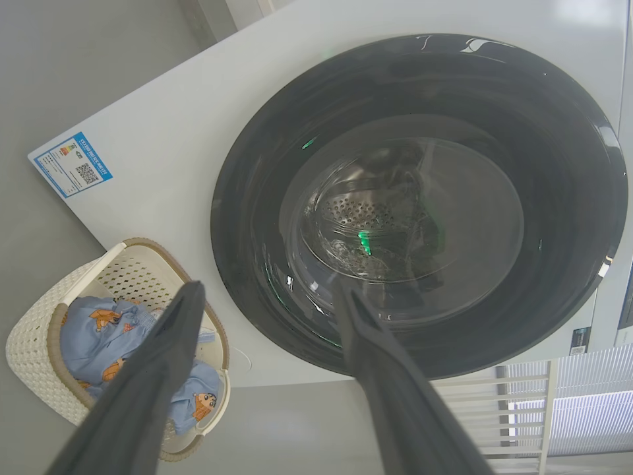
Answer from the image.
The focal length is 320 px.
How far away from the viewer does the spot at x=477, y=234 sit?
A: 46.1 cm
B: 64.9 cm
A
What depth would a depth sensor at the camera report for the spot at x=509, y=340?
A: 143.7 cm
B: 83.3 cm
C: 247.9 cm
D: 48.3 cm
D
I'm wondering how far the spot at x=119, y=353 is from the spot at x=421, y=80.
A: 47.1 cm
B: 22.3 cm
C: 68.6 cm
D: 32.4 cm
A
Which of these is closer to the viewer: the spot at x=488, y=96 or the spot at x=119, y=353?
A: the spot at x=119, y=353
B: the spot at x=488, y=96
B
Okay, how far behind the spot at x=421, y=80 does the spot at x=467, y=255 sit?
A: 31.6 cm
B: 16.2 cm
B
